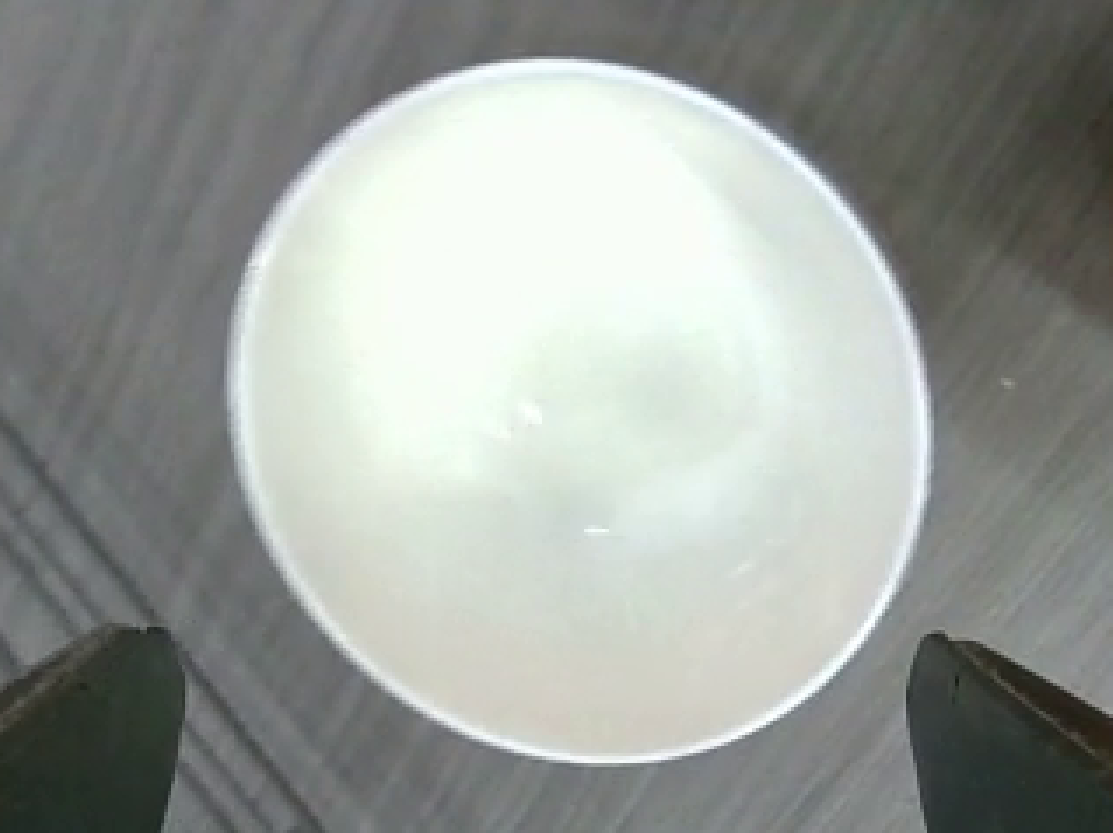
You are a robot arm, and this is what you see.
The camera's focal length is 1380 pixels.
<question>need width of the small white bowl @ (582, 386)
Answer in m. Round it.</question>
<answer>0.12 m</answer>
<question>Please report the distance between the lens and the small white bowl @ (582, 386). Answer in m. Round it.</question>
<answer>0.28 m</answer>
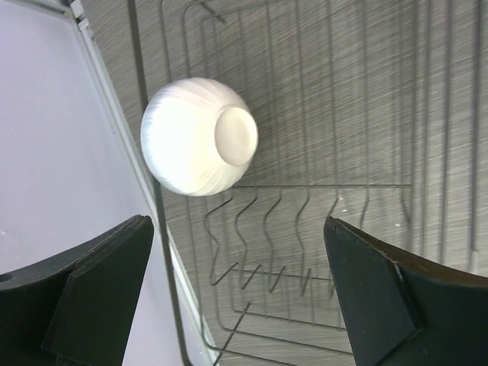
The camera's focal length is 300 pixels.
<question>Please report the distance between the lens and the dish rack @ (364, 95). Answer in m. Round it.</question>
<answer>0.30 m</answer>
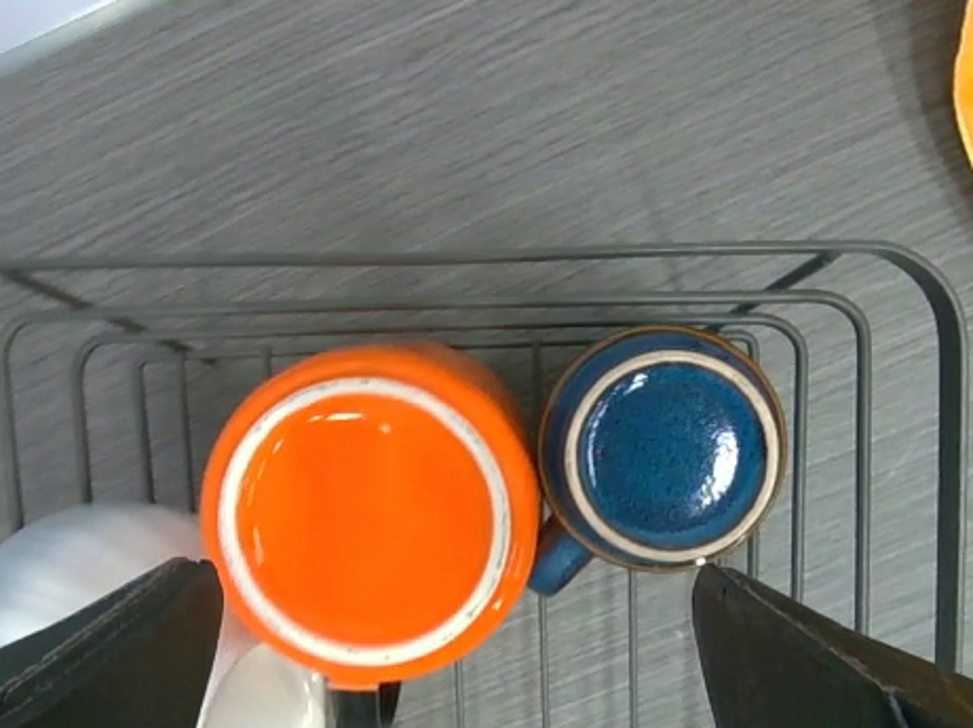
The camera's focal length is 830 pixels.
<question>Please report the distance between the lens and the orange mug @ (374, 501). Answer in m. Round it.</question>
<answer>0.20 m</answer>
